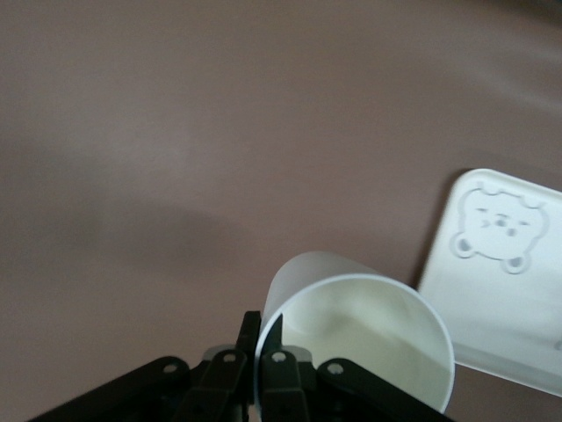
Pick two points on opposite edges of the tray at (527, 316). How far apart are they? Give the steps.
Physical size: about 23.5 cm
Edge pixels: (489, 170), (489, 374)
Size in pixels = 374 - 170 = 204 px
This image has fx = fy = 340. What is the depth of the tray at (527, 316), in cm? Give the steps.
Depth = focal length * physical size / size in pixels = 340 * 23.5 / 204 = 39.2 cm
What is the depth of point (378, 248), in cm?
39.6
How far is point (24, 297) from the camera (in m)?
0.405
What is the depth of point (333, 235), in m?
0.396
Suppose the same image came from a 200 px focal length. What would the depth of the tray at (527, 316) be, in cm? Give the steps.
Depth = focal length * physical size / size in pixels = 200 * 23.5 / 204 = 23.0 cm
